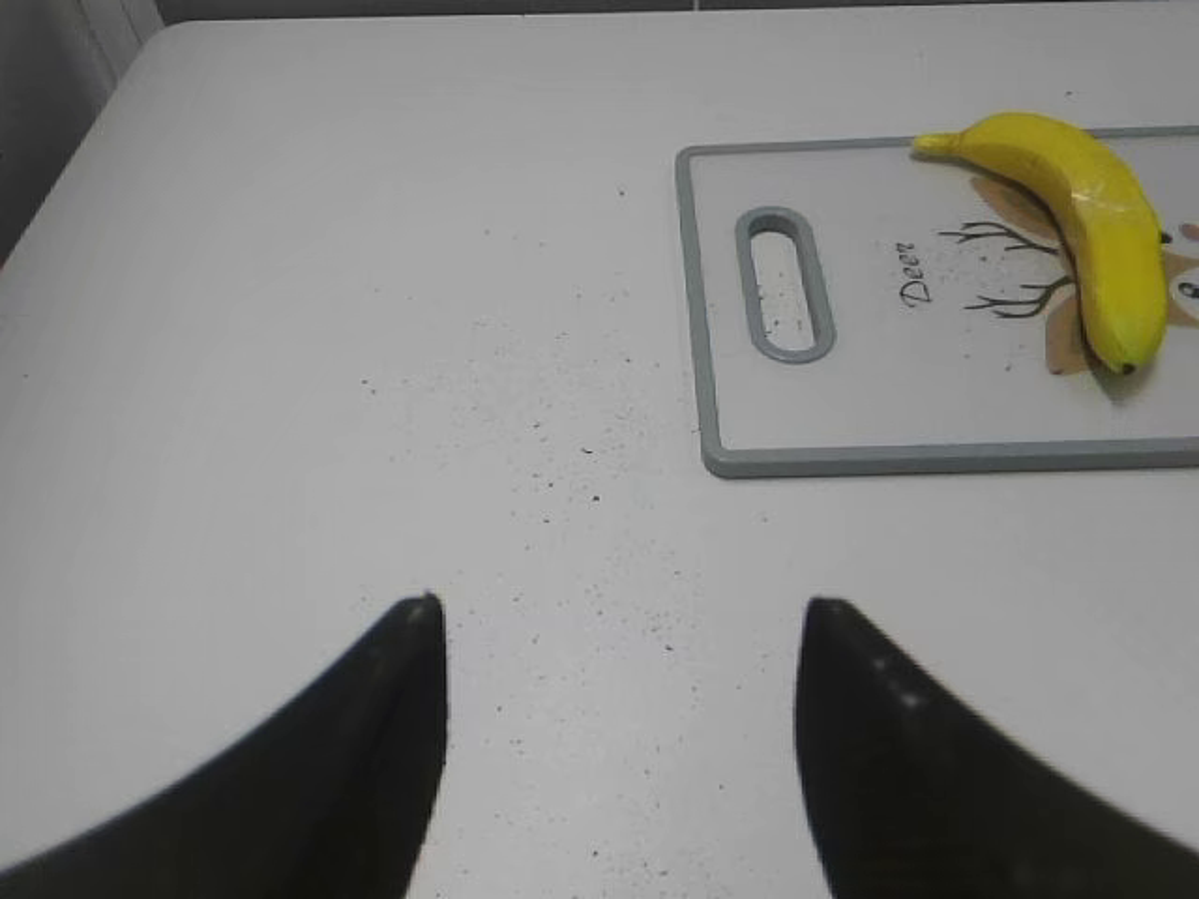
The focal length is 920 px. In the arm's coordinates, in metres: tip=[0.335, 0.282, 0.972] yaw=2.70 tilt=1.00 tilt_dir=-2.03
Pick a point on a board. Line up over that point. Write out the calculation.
Board: at (881, 403)
Going straight down, the gripper lands: below the picture
Offset right in the picture ≈ 0.125 m
Offset up in the picture ≈ 0.212 m
Picture right, in the arm's axes = (cos(yaw), sin(yaw)) = (cos(2.70), sin(2.70)) = (-0.904, 0.427)
Picture up, in the arm's axes = (-sin(yaw), cos(yaw)) = (-0.427, -0.904)
Move = offset right × picture right + offset up × picture up = 0.125 × (-0.904, 0.427) + 0.212 × (-0.427, -0.904) = (-0.204, -0.138) m
New position = tip + move = (0.335, 0.282) + (-0.204, -0.138) = (0.131, 0.144) m
Length of the move = √((-0.204)² + (-0.138)²) = 0.246 m
Already lined up (within 0.02 m)? 0.246 ≥ 0.02, so no
